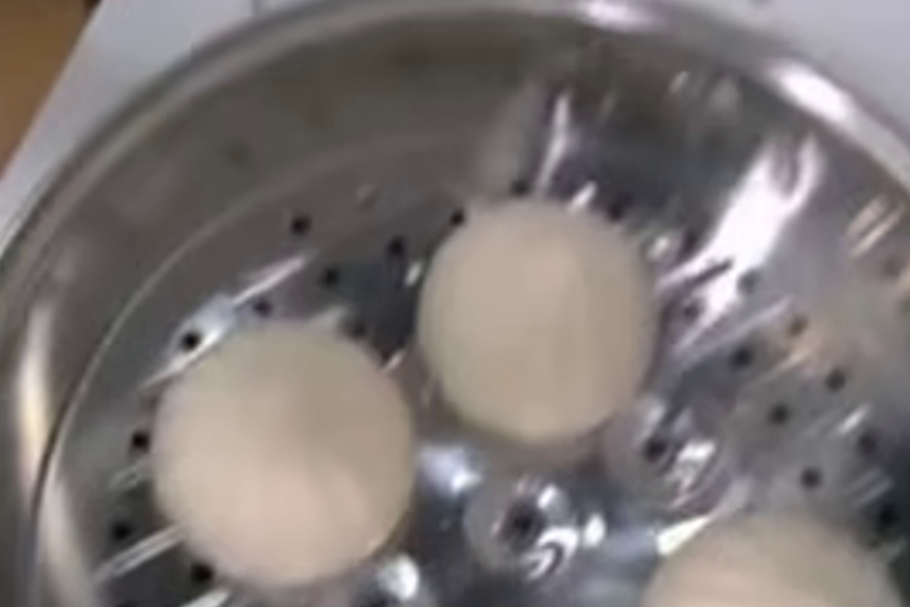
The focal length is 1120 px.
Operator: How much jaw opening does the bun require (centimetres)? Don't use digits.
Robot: Seven centimetres.
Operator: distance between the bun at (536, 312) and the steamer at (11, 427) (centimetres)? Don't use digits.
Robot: Fifteen centimetres.
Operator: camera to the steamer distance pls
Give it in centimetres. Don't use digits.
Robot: Thirty centimetres.
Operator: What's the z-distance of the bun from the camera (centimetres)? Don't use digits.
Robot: Thirty-two centimetres.
